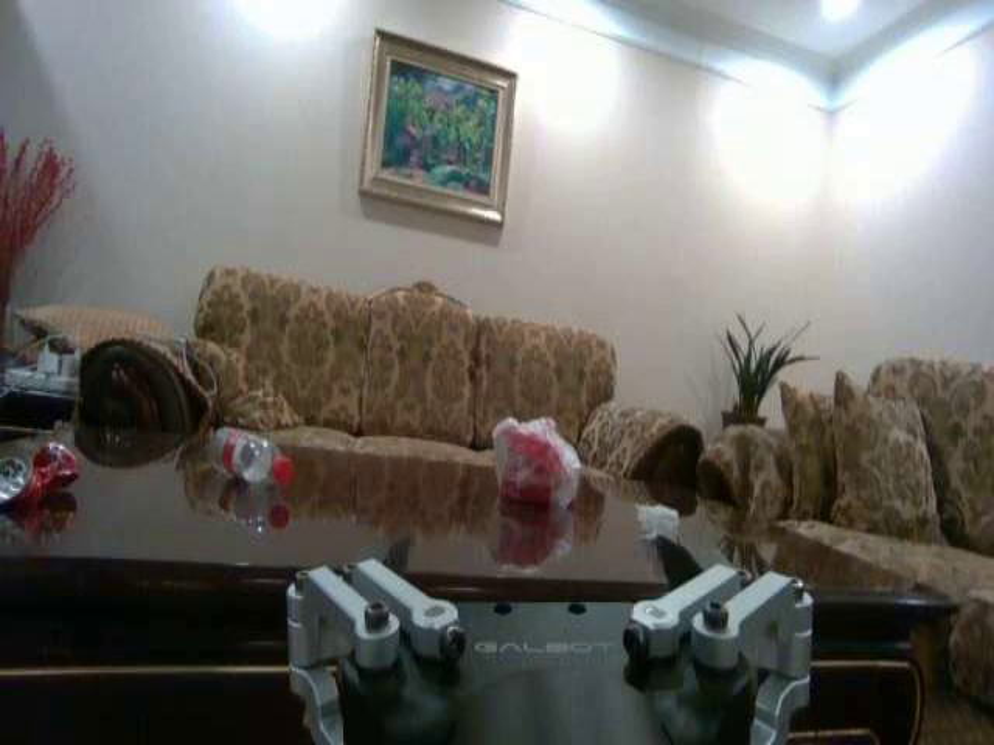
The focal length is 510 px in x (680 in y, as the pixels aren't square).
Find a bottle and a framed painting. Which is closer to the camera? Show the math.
Bottle: at (243, 453), depth ≈ 91.6 cm
Framed painting: at (440, 120), depth ≈ 278.7 cm
Comparison: 91.6 < 278.7
Closer: bottle
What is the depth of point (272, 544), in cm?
67.4
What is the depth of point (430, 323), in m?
2.52
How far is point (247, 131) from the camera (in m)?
2.56
